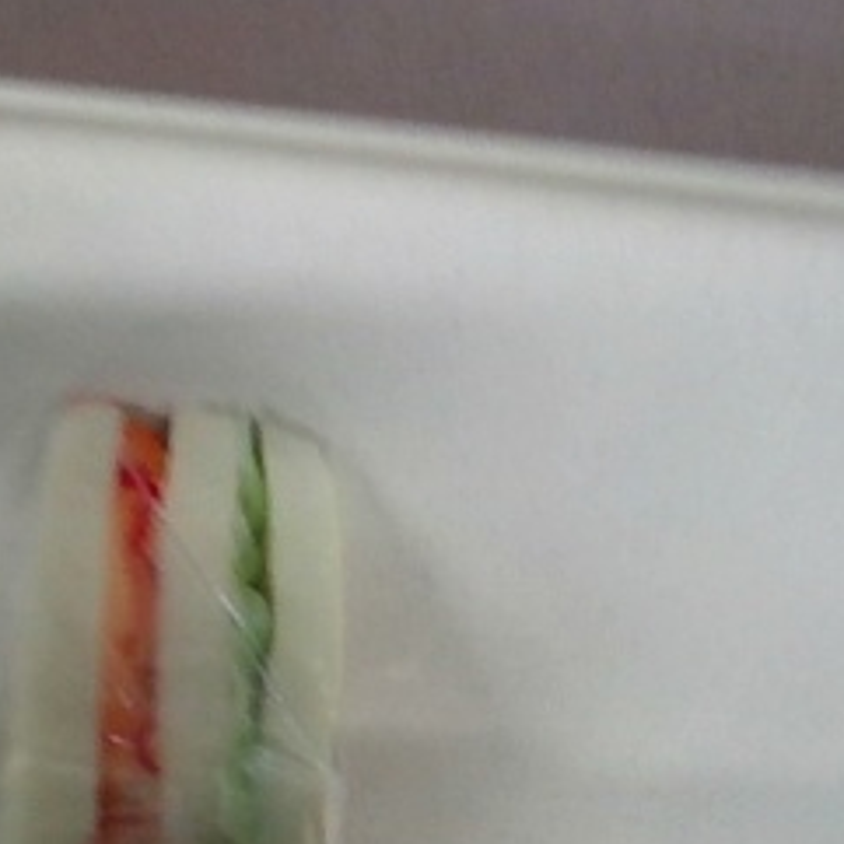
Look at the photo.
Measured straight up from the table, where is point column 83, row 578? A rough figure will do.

approx. 0.03 m

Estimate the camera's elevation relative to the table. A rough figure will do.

approx. 0.23 m

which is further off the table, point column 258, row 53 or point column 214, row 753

point column 214, row 753

